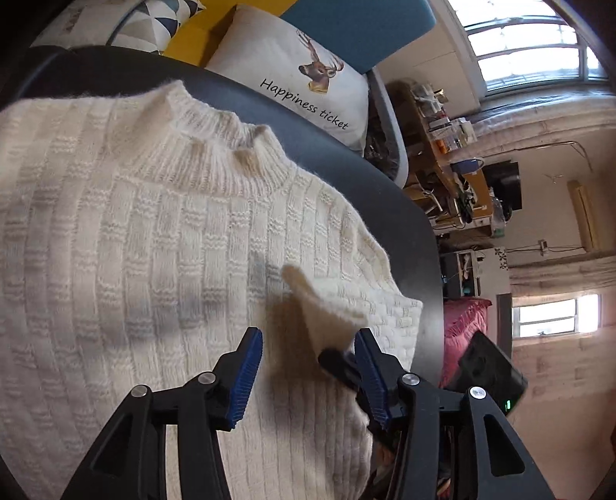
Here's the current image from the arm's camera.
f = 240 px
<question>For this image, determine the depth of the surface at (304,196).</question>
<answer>23.2 cm or so.</answer>
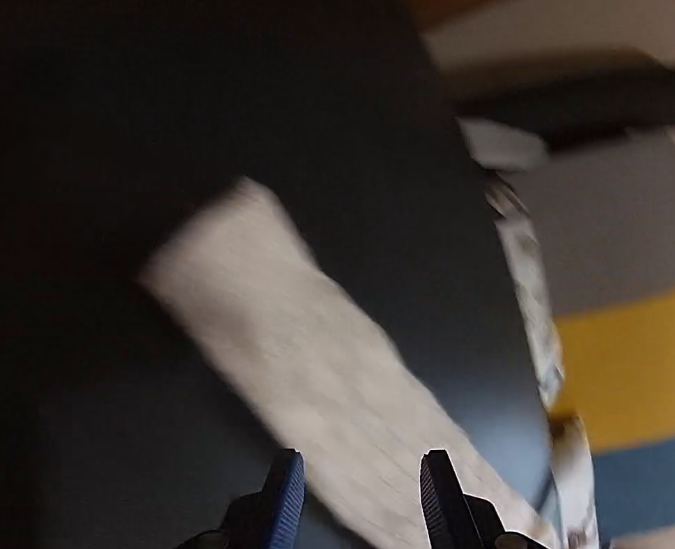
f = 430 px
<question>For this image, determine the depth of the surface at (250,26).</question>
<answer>26.2 cm or so.</answer>
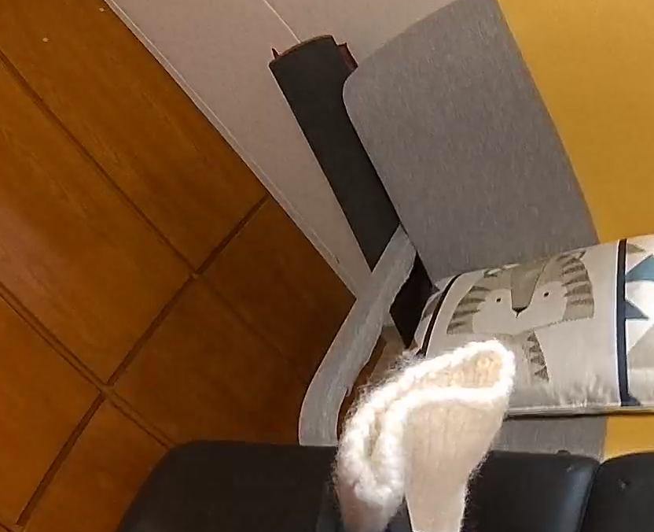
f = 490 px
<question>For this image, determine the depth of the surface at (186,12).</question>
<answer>115.0 cm or so.</answer>
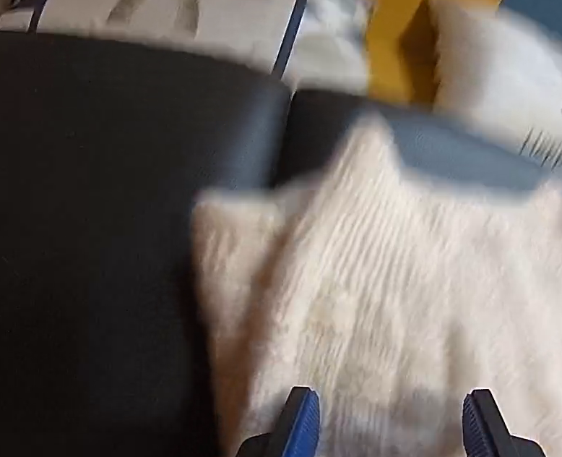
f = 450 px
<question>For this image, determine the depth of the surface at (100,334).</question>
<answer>15.9 cm or so.</answer>
